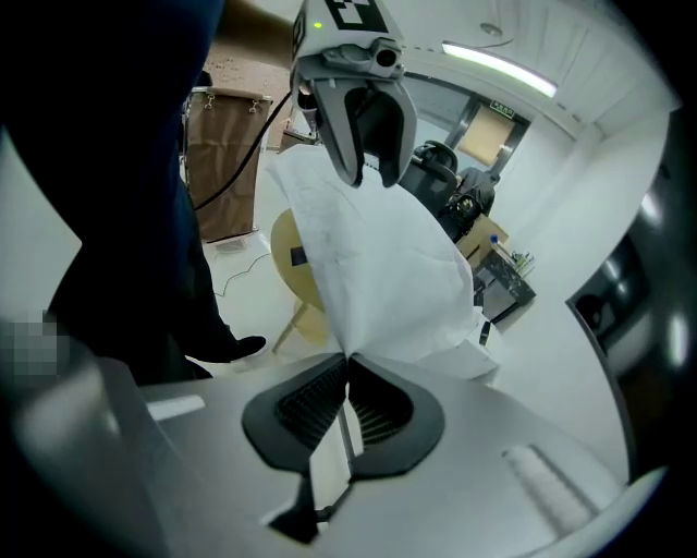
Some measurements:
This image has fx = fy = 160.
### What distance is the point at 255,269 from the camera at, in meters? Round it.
About 1.11 meters

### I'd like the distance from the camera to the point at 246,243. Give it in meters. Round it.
About 1.24 meters

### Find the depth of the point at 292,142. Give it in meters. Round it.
About 2.34 meters

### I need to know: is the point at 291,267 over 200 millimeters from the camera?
Yes

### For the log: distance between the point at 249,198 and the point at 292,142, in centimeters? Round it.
About 234 centimeters

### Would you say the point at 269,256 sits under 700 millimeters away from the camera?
No

